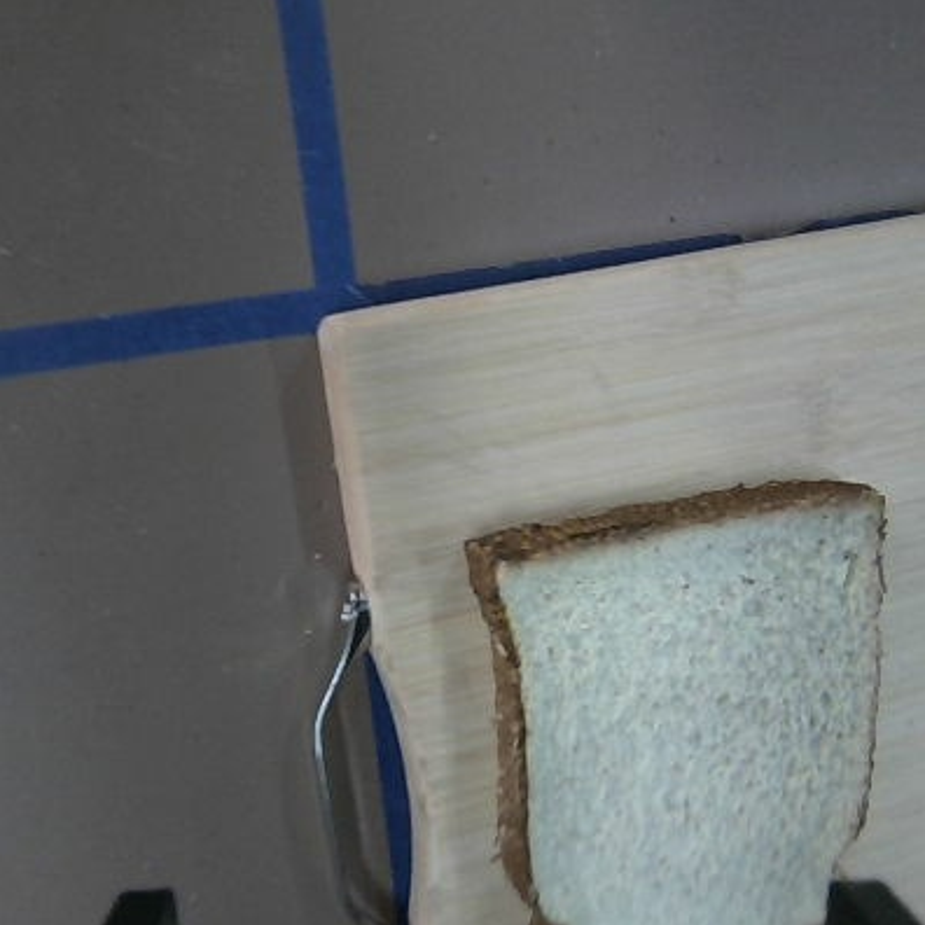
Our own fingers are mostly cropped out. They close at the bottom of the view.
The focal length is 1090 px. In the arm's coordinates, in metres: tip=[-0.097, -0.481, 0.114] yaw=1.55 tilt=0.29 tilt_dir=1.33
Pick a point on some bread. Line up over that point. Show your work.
Bread: pixel (685, 645)
Where the gripper would land: (335, 681)
Offset right in the image ≈ 0.084 m
Offset up in the image ≈ 0.007 m
Image right, in the arm's axes = (cos(yaw), sin(yaw)) = (cos(1.55), sin(1.55)) = (0.021, 1.000)
Image up, in the arm's axes = (-sin(yaw), cos(yaw)) = (-1.000, 0.021)
Move = offset right × image right + offset up × image up = 0.084 × (0.021, 1.000) + 0.007 × (-1.000, 0.021) = (-0.005, 0.084) m
Goal = tip + move = (-0.097, -0.481) + (-0.005, 0.084) = (-0.102, -0.397) m
Distance to move = √((-0.005)² + 0.084²) = 0.084 m
Lined up already (within 0.02 m)? 0.084 ≥ 0.02, so no
